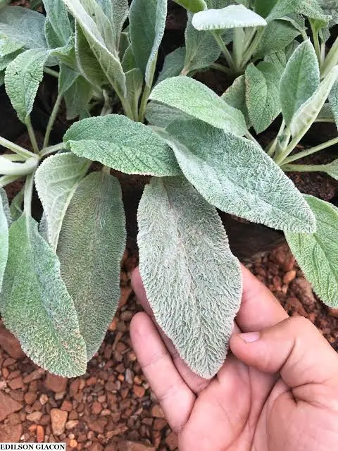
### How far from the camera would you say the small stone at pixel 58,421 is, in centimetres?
The depth is 53.3 centimetres.

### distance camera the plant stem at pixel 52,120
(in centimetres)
It's 48.8 centimetres away.

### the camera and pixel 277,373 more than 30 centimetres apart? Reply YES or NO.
YES

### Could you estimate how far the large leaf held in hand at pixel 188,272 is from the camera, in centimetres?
Somewhere near 42.2 centimetres.

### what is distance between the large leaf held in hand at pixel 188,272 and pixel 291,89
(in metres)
It's about 0.123 metres.

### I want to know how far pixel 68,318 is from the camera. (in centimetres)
Looks like 40.0 centimetres.

